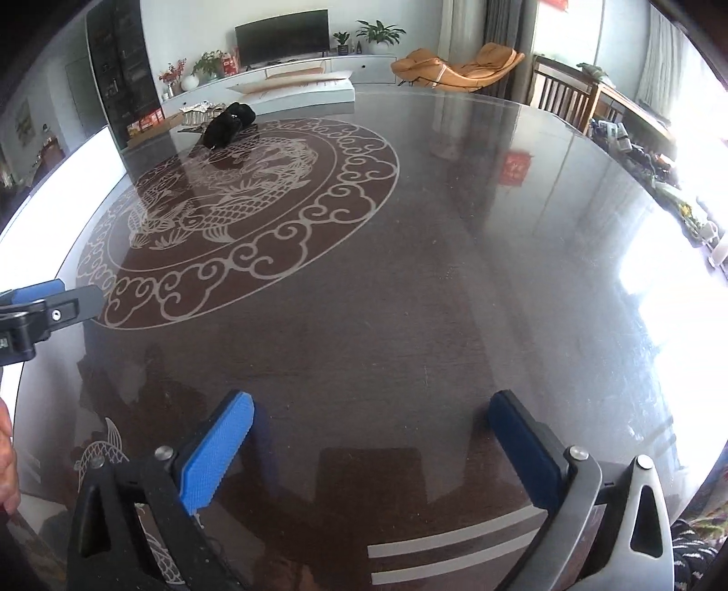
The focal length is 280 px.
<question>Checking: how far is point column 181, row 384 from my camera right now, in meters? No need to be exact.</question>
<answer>about 0.12 meters</answer>
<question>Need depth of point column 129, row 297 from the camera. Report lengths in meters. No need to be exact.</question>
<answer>about 0.15 meters</answer>
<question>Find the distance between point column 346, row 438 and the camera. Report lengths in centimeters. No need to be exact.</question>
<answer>about 11 centimeters</answer>
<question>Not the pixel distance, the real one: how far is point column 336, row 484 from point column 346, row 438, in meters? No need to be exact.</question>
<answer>about 0.02 meters</answer>
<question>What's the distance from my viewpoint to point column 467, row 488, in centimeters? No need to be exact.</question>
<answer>about 10 centimeters</answer>
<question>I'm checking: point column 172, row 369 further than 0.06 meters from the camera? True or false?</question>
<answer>true</answer>
